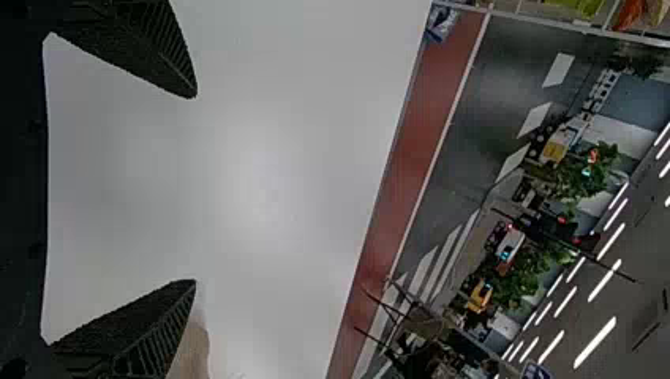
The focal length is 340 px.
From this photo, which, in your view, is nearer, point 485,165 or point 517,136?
point 485,165

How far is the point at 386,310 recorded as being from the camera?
4.12 metres

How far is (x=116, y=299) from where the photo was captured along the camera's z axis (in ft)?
1.01

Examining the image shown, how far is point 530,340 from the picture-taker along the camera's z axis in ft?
30.08

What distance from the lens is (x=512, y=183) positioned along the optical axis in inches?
294.48

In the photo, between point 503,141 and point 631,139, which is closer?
point 503,141

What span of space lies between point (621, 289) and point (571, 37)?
4392mm

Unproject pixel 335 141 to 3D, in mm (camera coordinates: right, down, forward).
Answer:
(1, -62, 457)

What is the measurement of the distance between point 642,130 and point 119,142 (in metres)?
11.83

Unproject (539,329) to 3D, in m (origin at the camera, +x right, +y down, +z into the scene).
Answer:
(5.511, 3.814, 9.139)

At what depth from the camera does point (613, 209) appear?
888.9 cm

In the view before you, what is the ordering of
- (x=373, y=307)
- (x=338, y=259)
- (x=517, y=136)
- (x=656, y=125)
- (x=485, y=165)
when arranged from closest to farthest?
(x=338, y=259) → (x=373, y=307) → (x=485, y=165) → (x=517, y=136) → (x=656, y=125)

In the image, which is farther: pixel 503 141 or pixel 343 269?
pixel 503 141

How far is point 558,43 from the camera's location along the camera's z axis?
16.528ft

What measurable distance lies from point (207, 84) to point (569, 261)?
11.31 m

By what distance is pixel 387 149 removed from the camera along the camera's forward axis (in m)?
0.58

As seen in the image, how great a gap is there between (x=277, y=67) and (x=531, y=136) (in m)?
8.04

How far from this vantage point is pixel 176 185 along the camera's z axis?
30.2cm

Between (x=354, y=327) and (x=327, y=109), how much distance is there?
3868 millimetres

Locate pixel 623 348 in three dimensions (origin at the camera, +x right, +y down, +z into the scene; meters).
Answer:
(3.914, 2.179, 4.605)

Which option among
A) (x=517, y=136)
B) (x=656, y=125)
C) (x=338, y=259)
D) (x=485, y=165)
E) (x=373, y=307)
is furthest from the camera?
(x=656, y=125)

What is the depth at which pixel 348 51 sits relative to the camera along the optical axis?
0.39 metres

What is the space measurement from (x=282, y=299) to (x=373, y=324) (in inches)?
167.26
